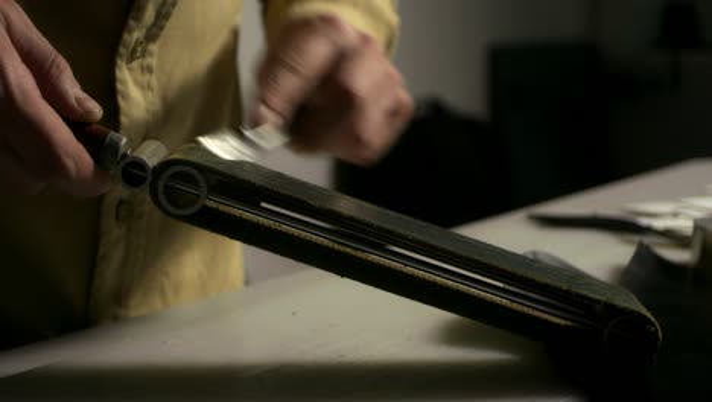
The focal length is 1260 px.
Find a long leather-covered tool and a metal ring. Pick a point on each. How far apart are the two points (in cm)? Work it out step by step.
Long leather-covered tool: at (397, 255), depth ≈ 84.9 cm
Metal ring: at (197, 189), depth ≈ 82.4 cm
Difference in the image plane ≈ 14.0 cm
Depth difference = 84.9 - 82.4 = 2.5 cm
Straight-line distance = √(difference in the image plane² + depth difference²) = √(14.0² + 2.5²) = 14.2 cm
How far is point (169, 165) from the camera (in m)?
0.824
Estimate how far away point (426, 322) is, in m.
0.970
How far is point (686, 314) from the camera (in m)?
0.941
